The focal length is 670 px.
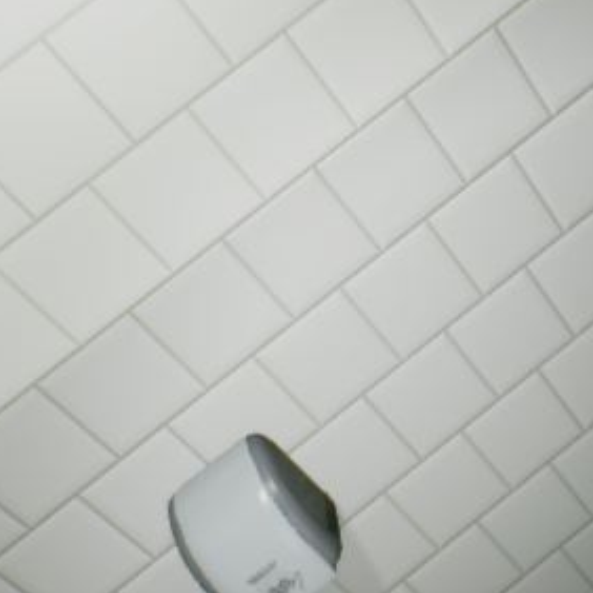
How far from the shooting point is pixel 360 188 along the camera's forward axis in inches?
58.1

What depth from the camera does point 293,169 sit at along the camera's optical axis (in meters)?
1.46

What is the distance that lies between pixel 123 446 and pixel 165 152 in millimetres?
669

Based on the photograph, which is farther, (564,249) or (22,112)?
(564,249)

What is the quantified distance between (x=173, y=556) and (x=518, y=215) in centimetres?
116

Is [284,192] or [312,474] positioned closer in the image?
[284,192]

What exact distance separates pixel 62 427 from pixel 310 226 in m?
0.70

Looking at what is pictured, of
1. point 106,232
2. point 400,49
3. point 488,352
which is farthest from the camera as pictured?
point 488,352

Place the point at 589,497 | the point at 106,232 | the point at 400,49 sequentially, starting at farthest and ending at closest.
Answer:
the point at 589,497, the point at 106,232, the point at 400,49

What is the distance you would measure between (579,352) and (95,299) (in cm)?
115

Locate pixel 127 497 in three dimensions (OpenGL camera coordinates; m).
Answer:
(-0.37, -0.45, -1.67)

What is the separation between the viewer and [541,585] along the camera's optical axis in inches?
72.9

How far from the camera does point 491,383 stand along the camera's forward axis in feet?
5.40

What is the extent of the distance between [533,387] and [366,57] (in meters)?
0.91

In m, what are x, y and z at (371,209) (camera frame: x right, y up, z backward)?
(0.17, 0.20, -1.49)

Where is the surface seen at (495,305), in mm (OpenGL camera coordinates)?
(488, -23, -1583)

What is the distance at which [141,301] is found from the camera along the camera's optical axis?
1.53 m

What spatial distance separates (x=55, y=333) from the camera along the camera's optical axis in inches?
60.6

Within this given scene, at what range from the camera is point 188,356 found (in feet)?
5.17

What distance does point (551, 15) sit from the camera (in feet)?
4.52

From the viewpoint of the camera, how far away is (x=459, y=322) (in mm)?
1590

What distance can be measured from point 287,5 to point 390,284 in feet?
2.10
